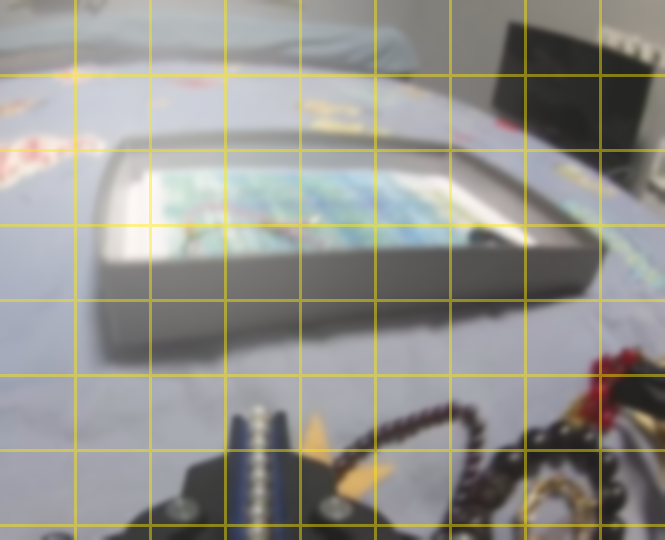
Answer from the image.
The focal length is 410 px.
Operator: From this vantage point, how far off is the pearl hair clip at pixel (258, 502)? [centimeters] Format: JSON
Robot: {"estimate_cm": 7.7}
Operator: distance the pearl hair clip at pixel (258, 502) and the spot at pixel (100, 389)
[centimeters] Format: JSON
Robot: {"estimate_cm": 7.7}
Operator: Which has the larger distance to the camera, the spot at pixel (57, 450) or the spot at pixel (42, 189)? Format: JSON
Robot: {"estimate": "spot at pixel (42, 189)"}
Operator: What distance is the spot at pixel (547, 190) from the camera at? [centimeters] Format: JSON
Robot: {"estimate_cm": 46.3}
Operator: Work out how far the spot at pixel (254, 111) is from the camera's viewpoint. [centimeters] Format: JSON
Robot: {"estimate_cm": 51.4}
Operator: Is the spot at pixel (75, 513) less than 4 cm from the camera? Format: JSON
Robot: {"estimate": false}
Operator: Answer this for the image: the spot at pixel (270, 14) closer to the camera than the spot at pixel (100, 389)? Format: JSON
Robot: {"estimate": false}
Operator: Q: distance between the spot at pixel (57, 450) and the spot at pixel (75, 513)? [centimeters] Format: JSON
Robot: {"estimate_cm": 2.3}
